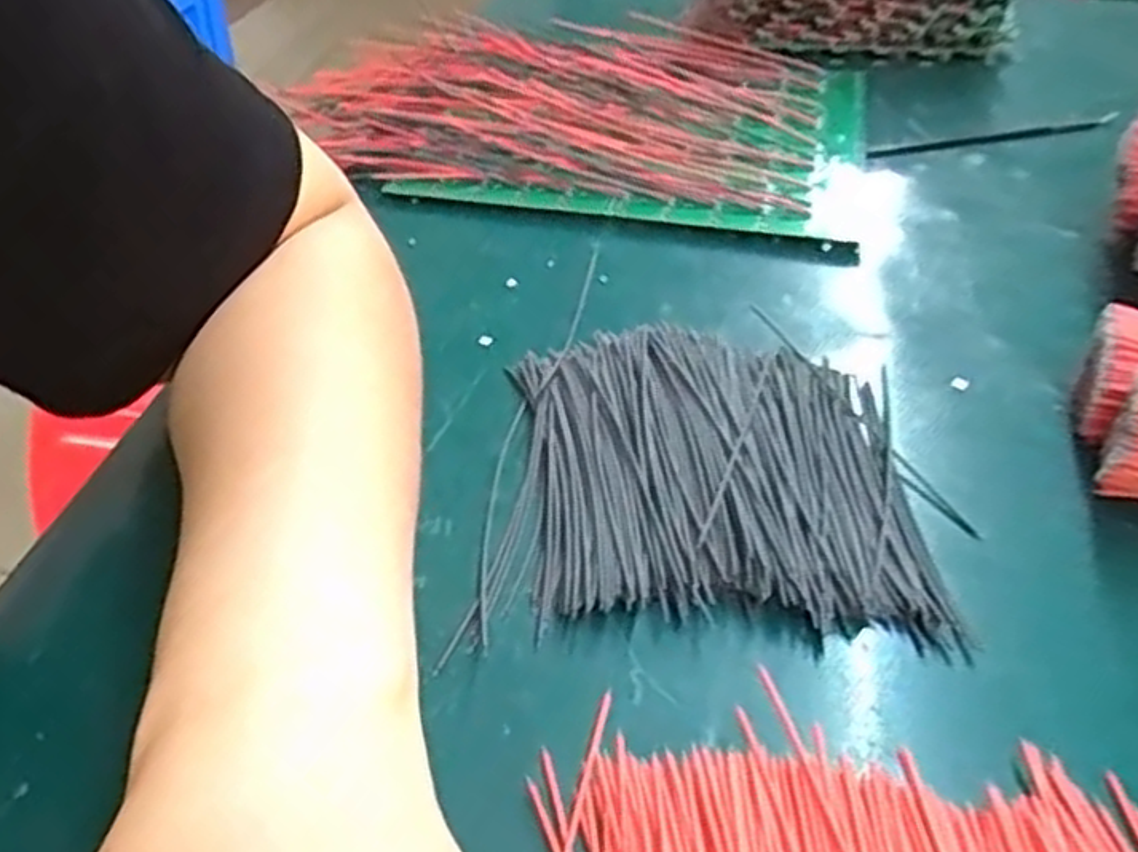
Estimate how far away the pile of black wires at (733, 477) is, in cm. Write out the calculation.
Endpoints: (433, 667), (969, 653)
Real size ≈ 16.6 cm
Size in the image = sqrt((969 - 433)^2 + (667 - 653)^2) = 536 px
Focal length ≈ 1030 px
Distance = focal length * real size / size in the image = 1030 * 16.6 / 536 = 31.9 cm
